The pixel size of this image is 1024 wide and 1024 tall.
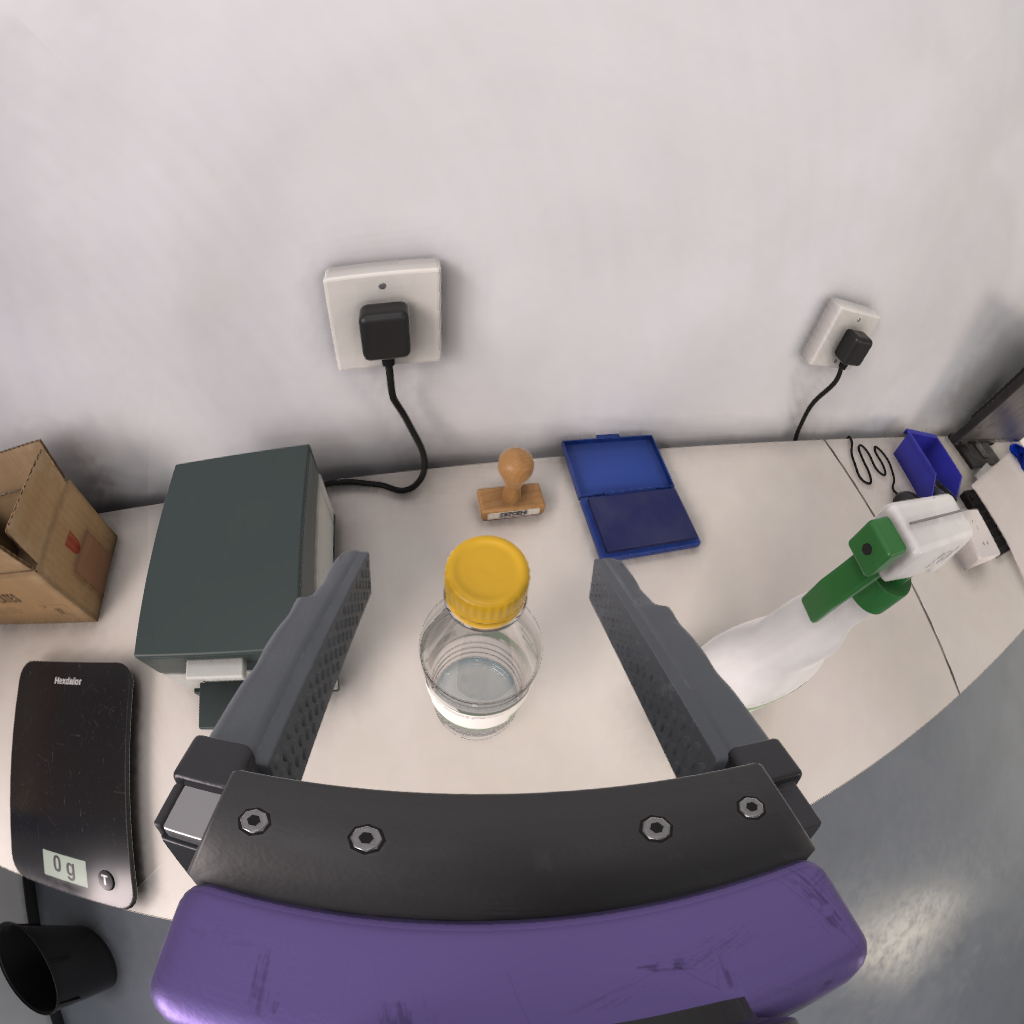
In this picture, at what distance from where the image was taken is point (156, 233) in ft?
0.714

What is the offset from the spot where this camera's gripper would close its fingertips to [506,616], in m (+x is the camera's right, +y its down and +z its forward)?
(0.009, 0.014, -0.002)

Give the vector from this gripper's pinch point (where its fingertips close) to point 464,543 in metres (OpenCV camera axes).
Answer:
(-0.006, -0.012, 0.003)

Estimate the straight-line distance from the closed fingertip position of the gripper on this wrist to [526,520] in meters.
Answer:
0.279

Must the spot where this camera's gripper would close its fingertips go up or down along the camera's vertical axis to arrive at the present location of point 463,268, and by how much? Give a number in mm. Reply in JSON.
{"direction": "up", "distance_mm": 207}

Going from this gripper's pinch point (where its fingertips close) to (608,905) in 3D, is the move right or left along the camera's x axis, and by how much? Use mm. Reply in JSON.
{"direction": "right", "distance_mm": 22}

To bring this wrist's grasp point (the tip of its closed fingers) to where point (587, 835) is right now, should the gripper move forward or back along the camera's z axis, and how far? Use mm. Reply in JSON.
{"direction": "back", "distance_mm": 118}

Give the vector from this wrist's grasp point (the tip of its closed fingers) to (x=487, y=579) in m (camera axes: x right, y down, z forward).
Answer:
(0.002, 0.000, -0.005)

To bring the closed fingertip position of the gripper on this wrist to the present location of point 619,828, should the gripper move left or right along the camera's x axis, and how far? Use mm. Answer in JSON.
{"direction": "right", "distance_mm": 25}

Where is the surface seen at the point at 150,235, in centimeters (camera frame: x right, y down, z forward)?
(-25.7, -19.7, 21.7)

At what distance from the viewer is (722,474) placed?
19.99 inches

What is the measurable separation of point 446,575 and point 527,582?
0.029 m

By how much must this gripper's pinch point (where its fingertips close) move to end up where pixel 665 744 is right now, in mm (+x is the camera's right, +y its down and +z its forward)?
(47, 31, -72)

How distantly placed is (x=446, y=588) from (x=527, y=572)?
0.030 meters

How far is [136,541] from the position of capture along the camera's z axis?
38.0 centimetres

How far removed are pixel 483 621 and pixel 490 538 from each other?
3.1 centimetres

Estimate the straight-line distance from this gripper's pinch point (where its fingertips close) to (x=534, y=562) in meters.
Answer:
0.254

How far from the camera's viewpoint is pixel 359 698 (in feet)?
1.079

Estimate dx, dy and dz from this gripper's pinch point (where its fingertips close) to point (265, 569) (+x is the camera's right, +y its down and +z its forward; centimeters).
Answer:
(-14.8, 1.4, 10.3)

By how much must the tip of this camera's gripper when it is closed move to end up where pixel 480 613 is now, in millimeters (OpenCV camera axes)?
(0, 12, -8)
